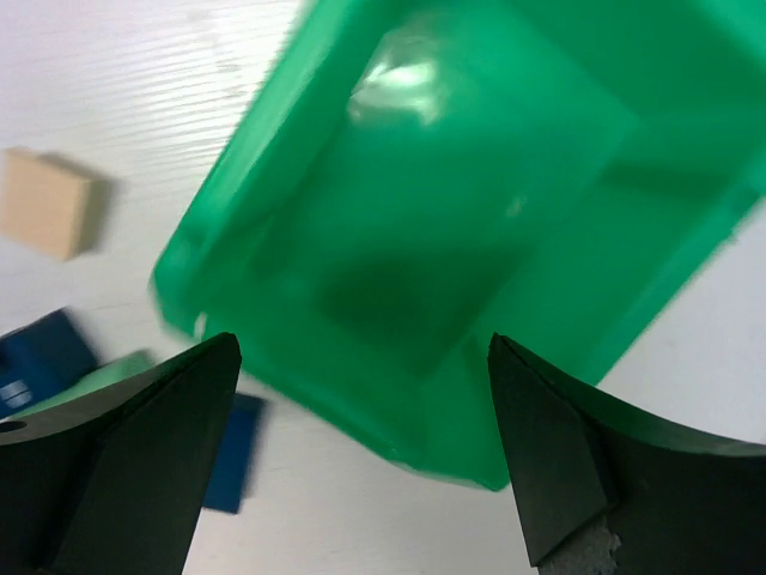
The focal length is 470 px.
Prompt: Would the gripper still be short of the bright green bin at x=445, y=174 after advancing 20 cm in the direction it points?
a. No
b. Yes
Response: a. No

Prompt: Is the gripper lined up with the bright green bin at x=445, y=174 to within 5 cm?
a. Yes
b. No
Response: a. Yes

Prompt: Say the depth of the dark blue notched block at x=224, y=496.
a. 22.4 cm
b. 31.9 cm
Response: a. 22.4 cm

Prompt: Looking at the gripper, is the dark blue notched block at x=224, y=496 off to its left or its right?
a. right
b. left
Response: b. left

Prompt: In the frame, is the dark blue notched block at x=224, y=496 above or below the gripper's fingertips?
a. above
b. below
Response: b. below

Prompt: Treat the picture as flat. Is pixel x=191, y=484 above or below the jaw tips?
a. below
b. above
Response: a. below

